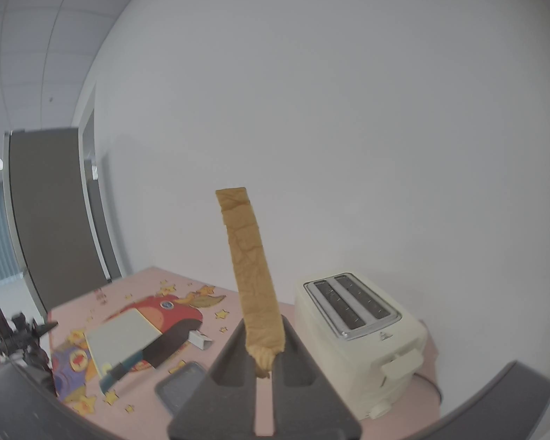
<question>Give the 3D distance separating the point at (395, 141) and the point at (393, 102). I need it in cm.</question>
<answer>7.7 cm</answer>
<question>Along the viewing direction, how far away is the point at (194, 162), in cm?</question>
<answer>55.0 cm</answer>
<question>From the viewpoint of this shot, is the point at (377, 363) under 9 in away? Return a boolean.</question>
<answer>true</answer>
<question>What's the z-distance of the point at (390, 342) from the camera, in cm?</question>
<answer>16.0 cm</answer>
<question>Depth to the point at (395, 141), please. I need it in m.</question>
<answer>0.294 m</answer>
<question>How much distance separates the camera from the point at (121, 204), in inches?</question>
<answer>37.4 in</answer>
